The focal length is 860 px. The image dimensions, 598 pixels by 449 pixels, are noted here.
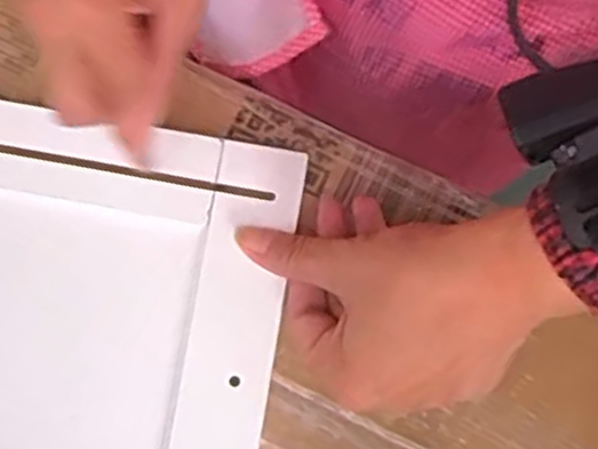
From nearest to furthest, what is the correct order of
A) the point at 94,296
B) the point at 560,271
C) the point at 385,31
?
the point at 560,271, the point at 94,296, the point at 385,31

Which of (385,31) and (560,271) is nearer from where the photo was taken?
(560,271)

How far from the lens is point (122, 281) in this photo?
1.282ft

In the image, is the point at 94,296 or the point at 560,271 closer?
the point at 560,271

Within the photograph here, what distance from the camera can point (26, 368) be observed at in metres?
0.383

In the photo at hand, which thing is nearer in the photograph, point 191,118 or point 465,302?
point 465,302

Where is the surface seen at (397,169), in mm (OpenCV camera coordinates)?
(45, -26, 415)

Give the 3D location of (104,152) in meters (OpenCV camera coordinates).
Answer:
(-0.090, -0.033, 0.389)

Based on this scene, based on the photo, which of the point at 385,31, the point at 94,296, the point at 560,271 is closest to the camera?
the point at 560,271

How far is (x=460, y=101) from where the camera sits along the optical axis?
1.638 ft

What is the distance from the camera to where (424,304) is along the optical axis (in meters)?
0.333

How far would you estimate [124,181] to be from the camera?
0.387 meters

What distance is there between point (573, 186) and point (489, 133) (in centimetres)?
22.3

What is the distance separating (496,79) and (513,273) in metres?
0.190

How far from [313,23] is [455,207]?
0.119 meters

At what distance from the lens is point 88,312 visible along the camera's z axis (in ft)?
1.274

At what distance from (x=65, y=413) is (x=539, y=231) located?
0.715 feet

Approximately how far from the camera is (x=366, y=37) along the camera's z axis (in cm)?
47.4

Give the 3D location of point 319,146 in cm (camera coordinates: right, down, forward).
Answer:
(0.9, -3.7, 41.2)

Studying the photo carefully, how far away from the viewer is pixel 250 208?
1.296 ft

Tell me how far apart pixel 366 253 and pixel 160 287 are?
0.099 meters

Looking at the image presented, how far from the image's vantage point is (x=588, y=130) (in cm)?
32.5

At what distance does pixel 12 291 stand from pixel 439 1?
0.252 m
